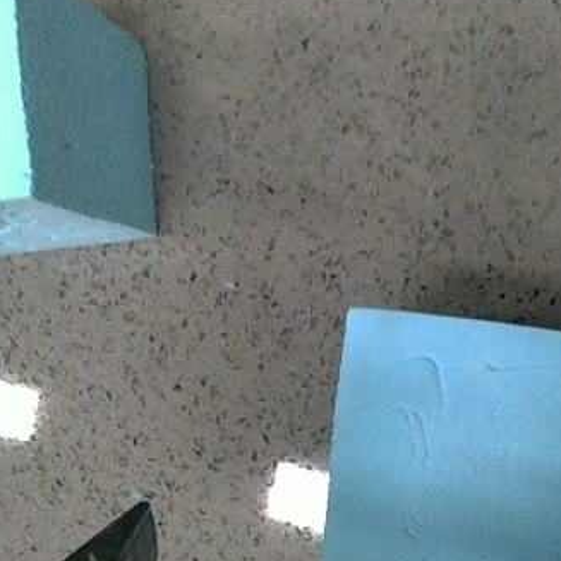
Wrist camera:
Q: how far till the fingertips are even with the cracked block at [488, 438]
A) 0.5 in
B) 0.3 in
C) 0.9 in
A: C) 0.9 in
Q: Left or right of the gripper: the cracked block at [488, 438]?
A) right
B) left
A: A) right
